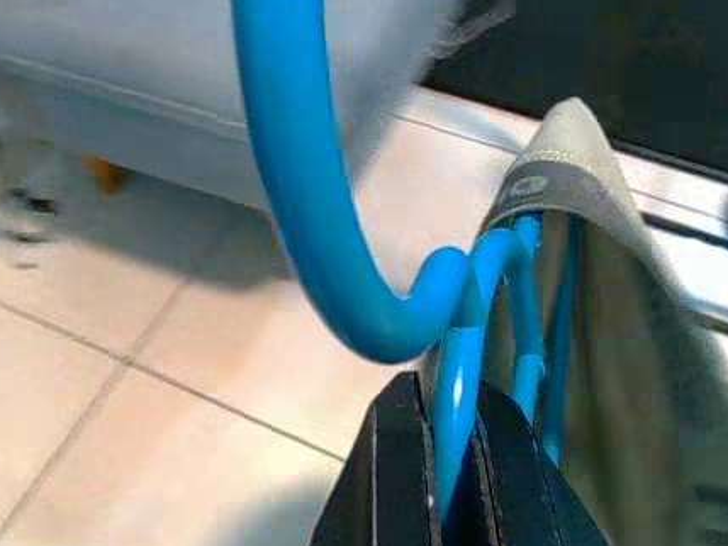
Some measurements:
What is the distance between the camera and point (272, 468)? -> 80.0 cm
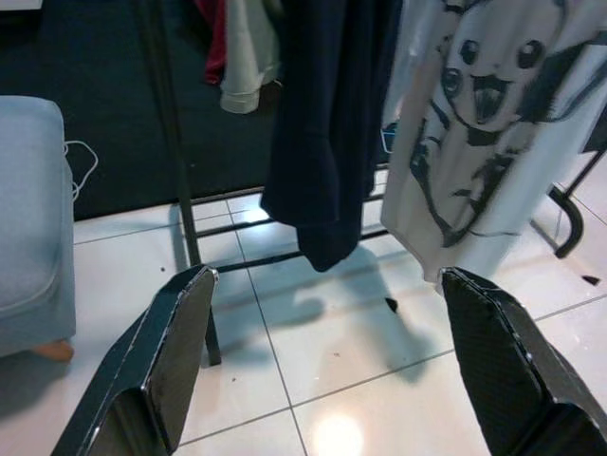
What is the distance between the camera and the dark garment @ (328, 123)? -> 49.4 cm
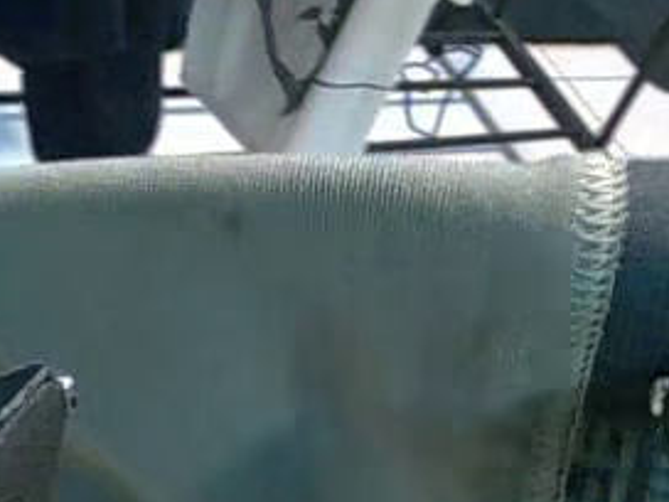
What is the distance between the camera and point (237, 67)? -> 92.3 cm
